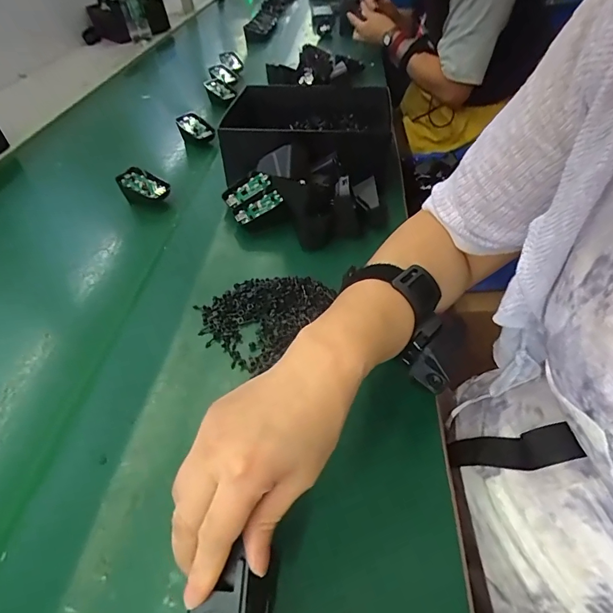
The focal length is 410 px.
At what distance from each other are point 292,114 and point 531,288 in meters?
0.513

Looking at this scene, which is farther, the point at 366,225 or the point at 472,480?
the point at 366,225

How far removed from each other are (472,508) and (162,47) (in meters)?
1.204

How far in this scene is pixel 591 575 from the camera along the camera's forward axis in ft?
0.812

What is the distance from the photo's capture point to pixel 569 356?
218mm

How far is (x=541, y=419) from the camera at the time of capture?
0.305m

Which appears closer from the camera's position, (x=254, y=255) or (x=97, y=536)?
(x=97, y=536)

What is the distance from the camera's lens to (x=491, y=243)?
0.302 meters

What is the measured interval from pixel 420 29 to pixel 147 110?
65.8 centimetres

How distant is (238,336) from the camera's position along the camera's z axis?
0.399 m

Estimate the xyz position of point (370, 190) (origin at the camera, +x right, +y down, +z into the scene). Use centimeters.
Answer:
(7.7, -14.0, 49.9)

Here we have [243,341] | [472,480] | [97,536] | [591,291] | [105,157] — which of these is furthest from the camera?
[105,157]

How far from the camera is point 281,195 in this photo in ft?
1.660

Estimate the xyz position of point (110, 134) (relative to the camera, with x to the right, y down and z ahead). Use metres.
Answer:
(-0.471, -0.415, 0.993)

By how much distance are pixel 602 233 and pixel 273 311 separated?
28.0 cm

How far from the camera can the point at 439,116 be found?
95.5 cm

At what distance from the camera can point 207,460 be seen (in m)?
0.212

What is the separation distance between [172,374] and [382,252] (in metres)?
0.214

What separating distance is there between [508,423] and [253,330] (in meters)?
0.235

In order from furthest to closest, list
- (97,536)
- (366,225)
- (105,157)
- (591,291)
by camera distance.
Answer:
(105,157) → (366,225) → (97,536) → (591,291)

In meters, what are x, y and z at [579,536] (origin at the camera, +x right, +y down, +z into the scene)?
(0.169, 0.142, 0.256)

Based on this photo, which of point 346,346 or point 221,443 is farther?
point 346,346

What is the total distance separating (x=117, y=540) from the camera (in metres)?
0.279
